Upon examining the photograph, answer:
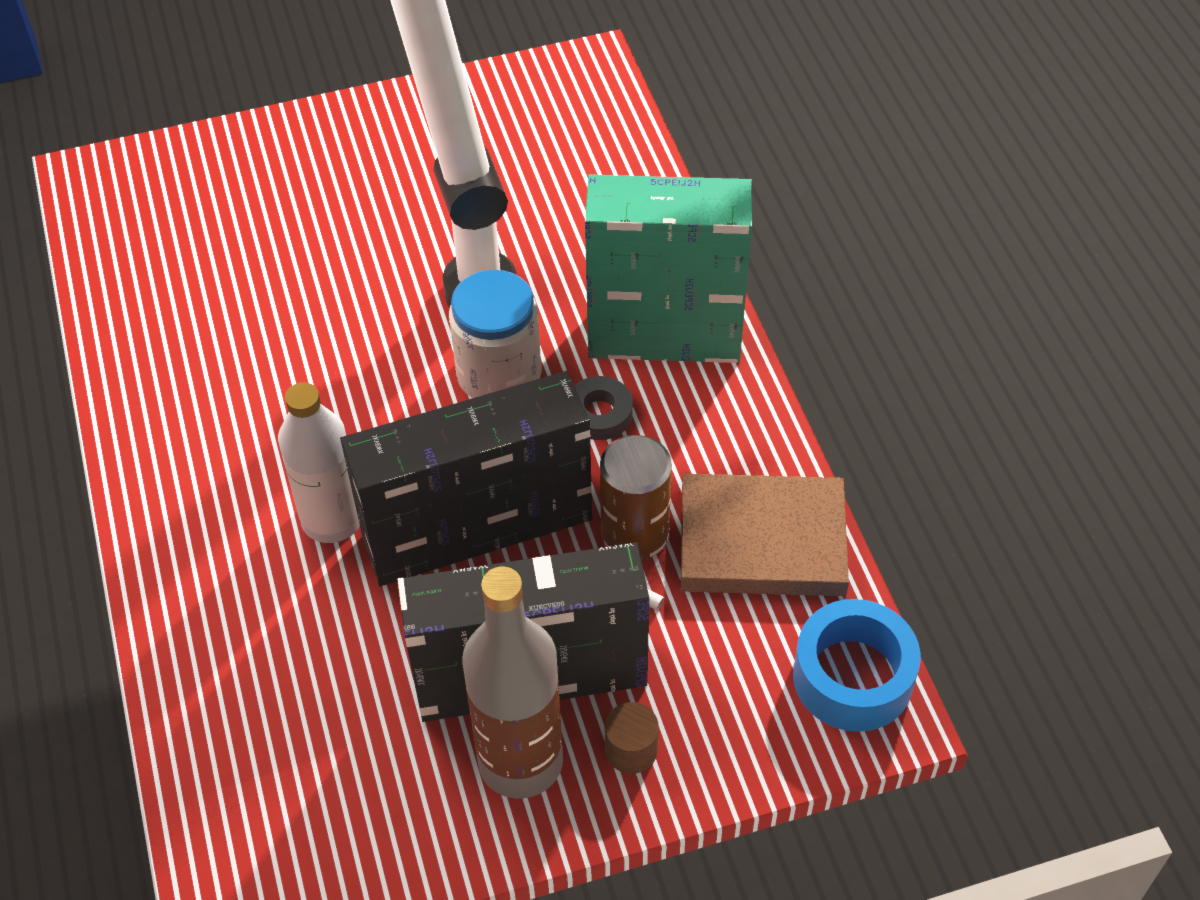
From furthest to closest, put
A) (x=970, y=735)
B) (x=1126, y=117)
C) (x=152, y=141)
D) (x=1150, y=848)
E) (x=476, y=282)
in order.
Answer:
(x=1126, y=117), (x=970, y=735), (x=152, y=141), (x=476, y=282), (x=1150, y=848)

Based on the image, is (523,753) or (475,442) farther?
(475,442)

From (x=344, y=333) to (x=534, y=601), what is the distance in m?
0.50

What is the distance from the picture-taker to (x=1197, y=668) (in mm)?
2423

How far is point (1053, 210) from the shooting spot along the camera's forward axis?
293.9cm

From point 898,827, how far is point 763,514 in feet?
2.64

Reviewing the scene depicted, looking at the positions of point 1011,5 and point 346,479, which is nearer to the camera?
point 346,479

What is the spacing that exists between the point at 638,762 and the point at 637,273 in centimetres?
48.3

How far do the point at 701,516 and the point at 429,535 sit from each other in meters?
0.26

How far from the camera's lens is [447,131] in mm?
1626

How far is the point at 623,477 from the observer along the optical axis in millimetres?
1567

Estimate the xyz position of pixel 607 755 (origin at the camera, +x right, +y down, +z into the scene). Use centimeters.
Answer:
(0.7, 27.2, 153.0)

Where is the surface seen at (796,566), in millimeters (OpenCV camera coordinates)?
(185, 110, 1623)

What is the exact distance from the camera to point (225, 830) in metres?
1.50

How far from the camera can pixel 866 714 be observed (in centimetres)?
152.4

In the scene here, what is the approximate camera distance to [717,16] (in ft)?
10.62

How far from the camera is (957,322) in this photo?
2.80 m
